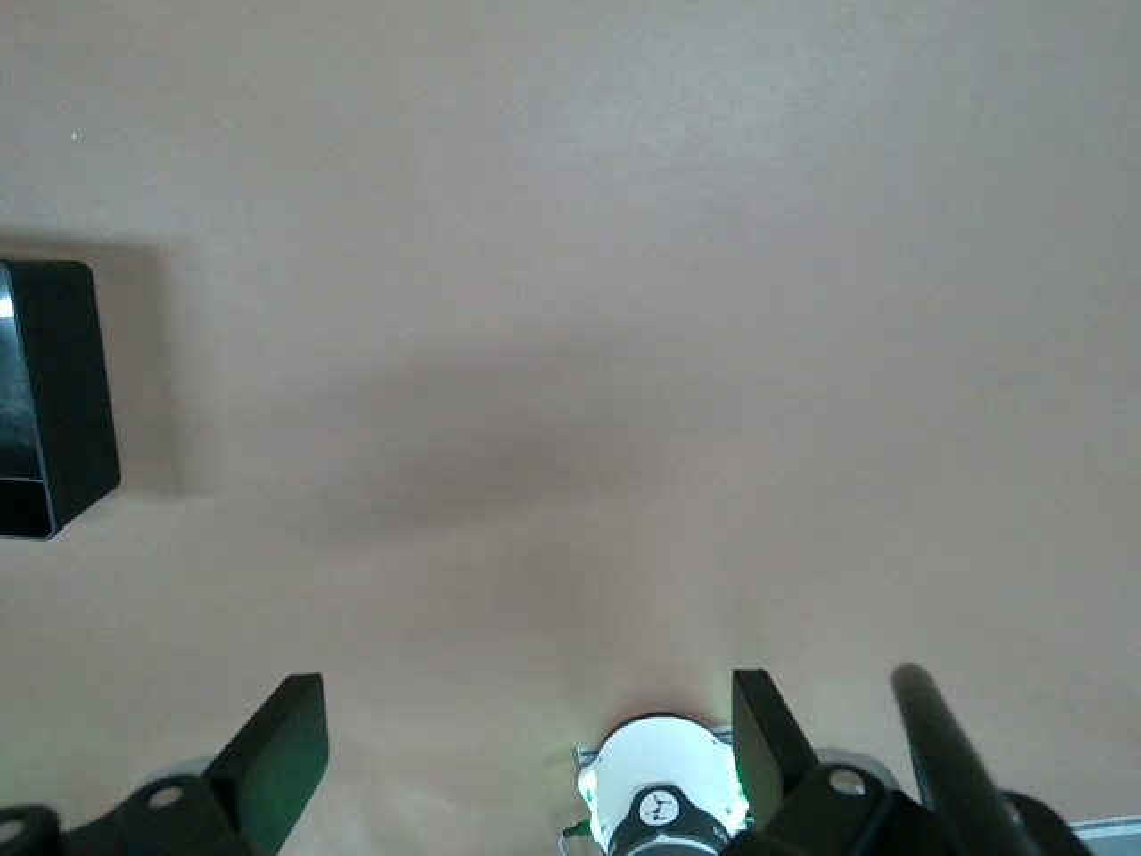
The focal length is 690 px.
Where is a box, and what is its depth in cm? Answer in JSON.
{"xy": [54, 384], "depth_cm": 58.1}
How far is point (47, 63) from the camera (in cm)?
57.4
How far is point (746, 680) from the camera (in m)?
0.151
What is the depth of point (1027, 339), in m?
0.602
